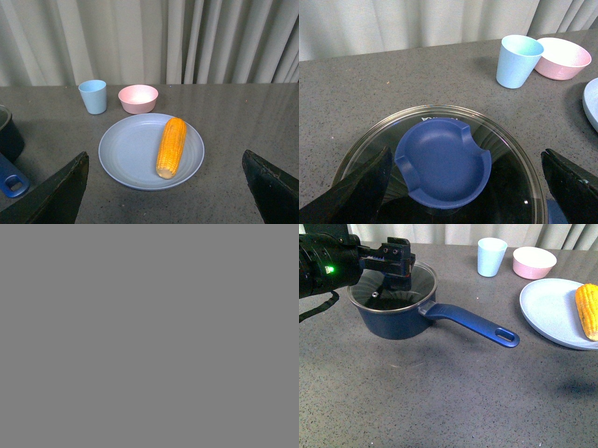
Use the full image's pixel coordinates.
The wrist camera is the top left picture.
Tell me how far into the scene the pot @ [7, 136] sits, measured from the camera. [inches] It's about 14.9 inches away.
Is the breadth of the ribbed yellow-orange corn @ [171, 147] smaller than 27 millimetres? no
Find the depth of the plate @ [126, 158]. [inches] The depth is 15.7 inches.
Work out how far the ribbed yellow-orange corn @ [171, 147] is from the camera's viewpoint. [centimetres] Roughly 36.6 centimetres from the viewpoint.
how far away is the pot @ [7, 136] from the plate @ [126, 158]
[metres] Close to 0.250 metres.
